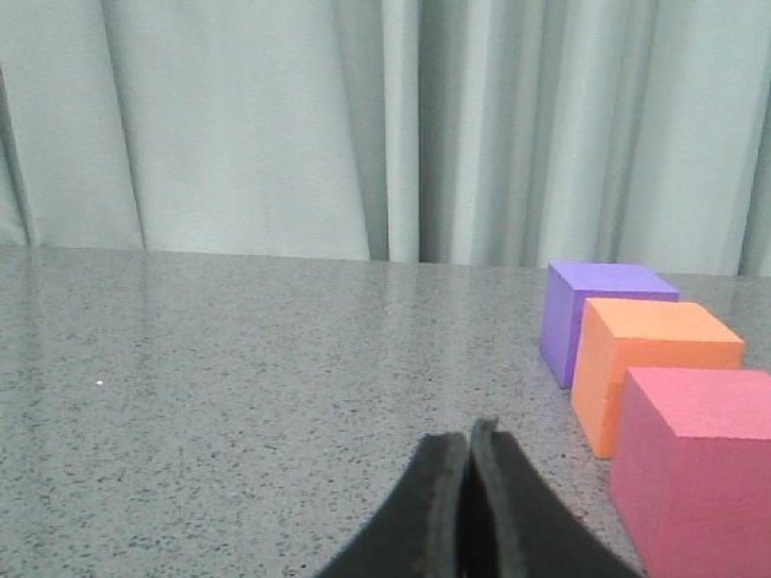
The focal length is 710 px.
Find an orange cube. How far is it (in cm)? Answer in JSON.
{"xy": [626, 333], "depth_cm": 31.7}
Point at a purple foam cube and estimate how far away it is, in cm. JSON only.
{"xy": [574, 283], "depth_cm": 40.1}
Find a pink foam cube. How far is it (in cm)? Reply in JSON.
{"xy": [726, 477], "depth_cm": 24.1}
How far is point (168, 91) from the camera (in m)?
0.600
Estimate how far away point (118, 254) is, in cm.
61.4
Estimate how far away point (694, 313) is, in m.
0.354
